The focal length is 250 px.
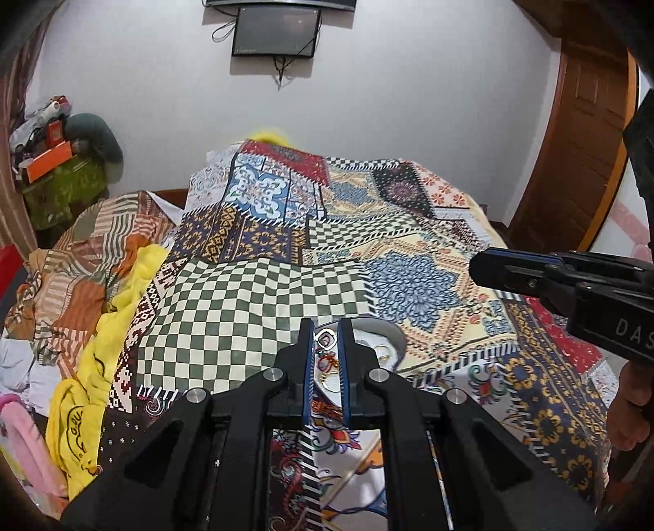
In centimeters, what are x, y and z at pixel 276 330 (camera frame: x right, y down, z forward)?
(-5.3, 6.9, 24.7)

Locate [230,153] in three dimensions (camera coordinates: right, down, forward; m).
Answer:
(-0.227, -0.256, 0.518)

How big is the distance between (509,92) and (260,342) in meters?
2.084

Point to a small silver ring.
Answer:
[325,335]

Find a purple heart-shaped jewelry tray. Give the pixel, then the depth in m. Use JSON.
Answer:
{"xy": [384, 334], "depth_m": 0.233}

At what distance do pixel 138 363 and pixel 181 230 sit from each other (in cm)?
28.5

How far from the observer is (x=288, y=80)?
101.6 centimetres

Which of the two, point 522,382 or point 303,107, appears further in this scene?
point 303,107

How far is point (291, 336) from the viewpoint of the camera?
0.248 meters

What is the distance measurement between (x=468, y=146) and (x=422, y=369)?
1.733 m

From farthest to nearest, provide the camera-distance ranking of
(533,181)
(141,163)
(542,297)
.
(533,181) → (141,163) → (542,297)

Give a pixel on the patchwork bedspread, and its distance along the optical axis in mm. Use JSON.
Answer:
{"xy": [254, 294], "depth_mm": 268}

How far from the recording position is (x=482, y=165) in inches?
59.54

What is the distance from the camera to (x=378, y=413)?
0.214ft

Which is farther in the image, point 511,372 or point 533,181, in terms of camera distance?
point 533,181

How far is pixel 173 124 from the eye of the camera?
1011 mm

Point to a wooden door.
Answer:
(580,134)

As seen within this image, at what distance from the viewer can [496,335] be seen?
222mm

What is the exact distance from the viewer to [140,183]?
45.50 inches

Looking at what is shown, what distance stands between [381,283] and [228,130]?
4.113ft

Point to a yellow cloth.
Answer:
[101, 326]

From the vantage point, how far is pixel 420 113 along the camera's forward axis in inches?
48.49

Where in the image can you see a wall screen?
(275,30)
